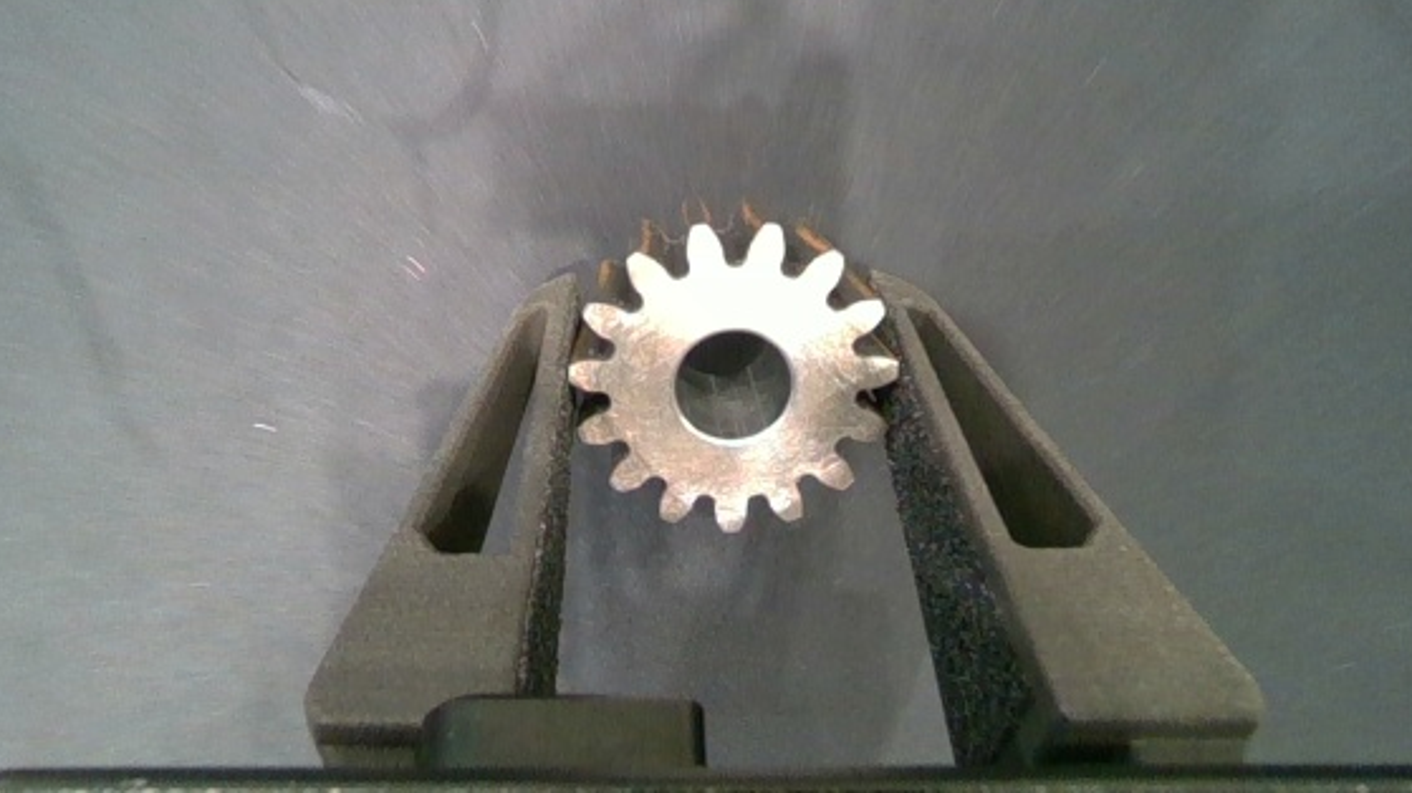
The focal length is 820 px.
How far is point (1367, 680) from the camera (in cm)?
15.4
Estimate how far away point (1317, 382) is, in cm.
13.9
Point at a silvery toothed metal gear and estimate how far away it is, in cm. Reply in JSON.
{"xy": [736, 375], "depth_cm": 11.7}
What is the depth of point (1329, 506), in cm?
14.5
